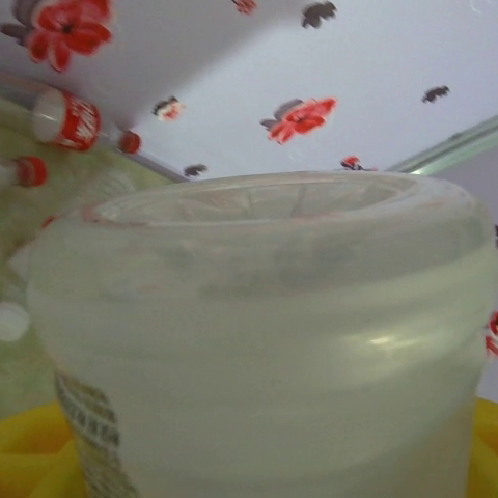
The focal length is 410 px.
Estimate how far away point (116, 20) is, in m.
0.431
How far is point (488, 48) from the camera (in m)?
0.582
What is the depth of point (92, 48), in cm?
45.3
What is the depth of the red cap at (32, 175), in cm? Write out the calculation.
Physical size ≈ 2.9 cm
Edges: (32, 157), (32, 186)
Size in pixels = 186 - 157 = 29 px
Depth = focal length * physical size / size in pixels = 410 * 2.9 / 29 = 41.0 cm
